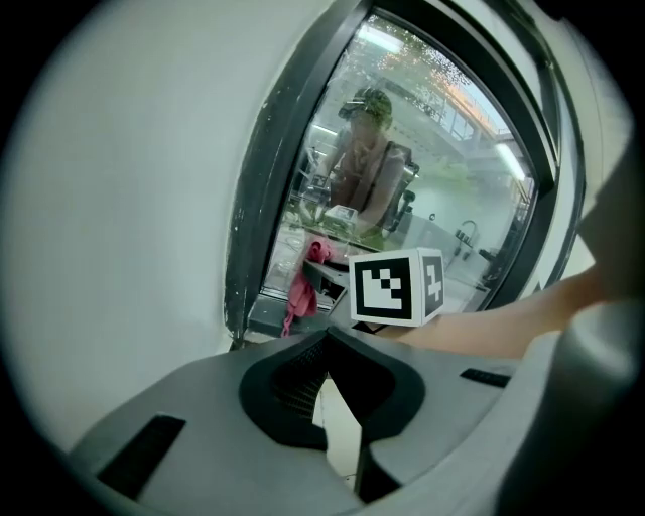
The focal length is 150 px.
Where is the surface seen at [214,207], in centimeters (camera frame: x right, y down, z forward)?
(-11.2, -4.8, 13.0)

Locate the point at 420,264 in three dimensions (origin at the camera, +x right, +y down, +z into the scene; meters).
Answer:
(0.072, 0.008, 0.103)

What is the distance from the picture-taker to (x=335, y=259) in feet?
0.88

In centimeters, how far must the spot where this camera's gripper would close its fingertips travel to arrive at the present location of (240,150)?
18.7

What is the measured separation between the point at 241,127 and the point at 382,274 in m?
0.19

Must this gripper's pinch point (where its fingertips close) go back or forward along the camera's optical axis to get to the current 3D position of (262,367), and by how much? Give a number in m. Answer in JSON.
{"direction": "back", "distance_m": 0.053}

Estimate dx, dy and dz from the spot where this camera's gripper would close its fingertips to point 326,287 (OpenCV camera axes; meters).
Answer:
(-0.006, -0.008, 0.092)

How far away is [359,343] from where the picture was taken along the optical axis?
0.08 metres

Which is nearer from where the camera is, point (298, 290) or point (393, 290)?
point (393, 290)

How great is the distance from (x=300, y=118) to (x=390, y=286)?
0.22 meters

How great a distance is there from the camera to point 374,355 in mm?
67

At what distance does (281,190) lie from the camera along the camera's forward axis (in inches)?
8.84

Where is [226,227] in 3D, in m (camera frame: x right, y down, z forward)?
(-0.119, -0.033, 0.164)

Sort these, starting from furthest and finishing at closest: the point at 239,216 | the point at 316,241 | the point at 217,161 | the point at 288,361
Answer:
1. the point at 316,241
2. the point at 239,216
3. the point at 217,161
4. the point at 288,361

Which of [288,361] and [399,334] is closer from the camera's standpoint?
[288,361]

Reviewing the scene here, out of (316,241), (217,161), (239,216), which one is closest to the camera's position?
(217,161)

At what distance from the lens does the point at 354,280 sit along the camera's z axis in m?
0.14

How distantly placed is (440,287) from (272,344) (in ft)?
0.48

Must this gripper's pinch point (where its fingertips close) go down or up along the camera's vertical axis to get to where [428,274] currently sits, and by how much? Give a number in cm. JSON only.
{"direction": "up", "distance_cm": 3.7}

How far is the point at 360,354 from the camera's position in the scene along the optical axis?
70 mm

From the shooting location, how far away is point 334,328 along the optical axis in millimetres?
100

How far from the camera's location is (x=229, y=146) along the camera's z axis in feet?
0.36

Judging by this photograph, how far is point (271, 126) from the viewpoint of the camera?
4.86 inches

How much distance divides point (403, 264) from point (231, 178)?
0.19 meters

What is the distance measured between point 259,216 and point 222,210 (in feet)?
0.14

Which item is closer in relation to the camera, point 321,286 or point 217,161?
point 217,161

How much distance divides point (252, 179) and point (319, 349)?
0.17 meters
